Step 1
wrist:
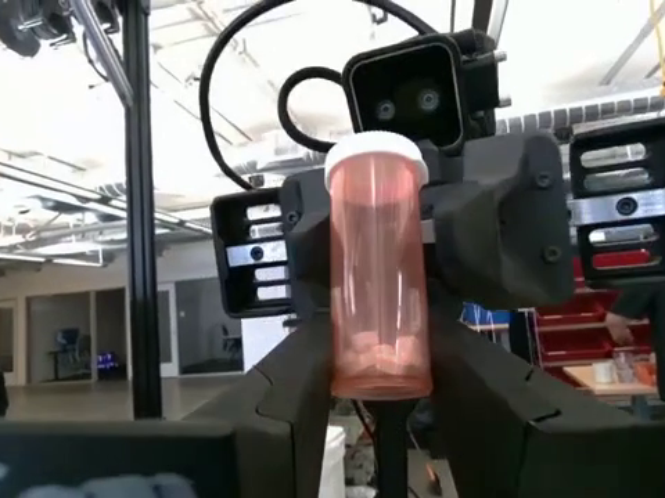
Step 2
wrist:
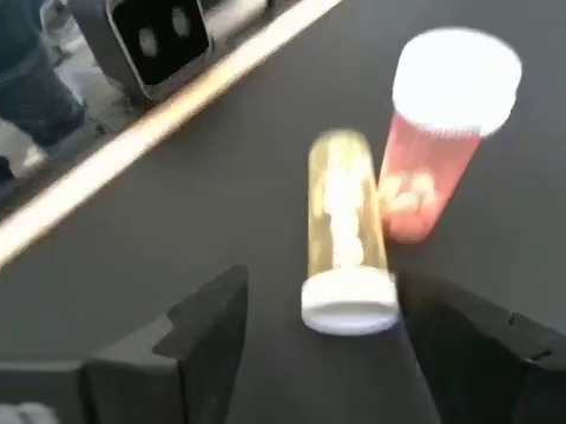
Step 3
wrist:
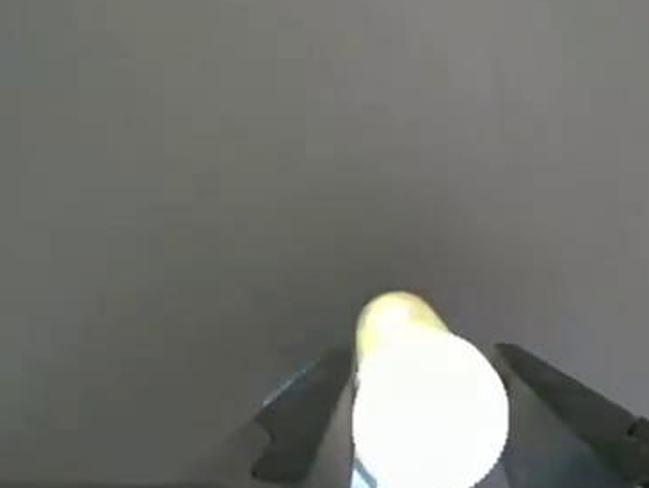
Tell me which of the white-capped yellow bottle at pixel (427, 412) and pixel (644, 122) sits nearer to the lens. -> The white-capped yellow bottle at pixel (427, 412), by the look of it.
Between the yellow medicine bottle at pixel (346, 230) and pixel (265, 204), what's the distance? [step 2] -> roughly 4 centimetres
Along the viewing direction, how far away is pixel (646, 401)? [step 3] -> It's 16 centimetres away.
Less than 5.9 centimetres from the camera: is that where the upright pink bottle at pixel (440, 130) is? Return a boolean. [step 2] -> false
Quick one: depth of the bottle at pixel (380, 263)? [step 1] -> Roughly 10 centimetres from the viewpoint.
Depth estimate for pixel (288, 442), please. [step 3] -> It's roughly 7 centimetres from the lens.
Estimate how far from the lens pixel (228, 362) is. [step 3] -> Pixel (228, 362) sits about 17 centimetres away.
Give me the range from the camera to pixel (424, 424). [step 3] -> Maybe 9 centimetres.
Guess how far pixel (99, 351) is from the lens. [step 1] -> Pixel (99, 351) sits about 510 centimetres away.
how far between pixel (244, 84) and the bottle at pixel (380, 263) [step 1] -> Straight line: 357 centimetres.
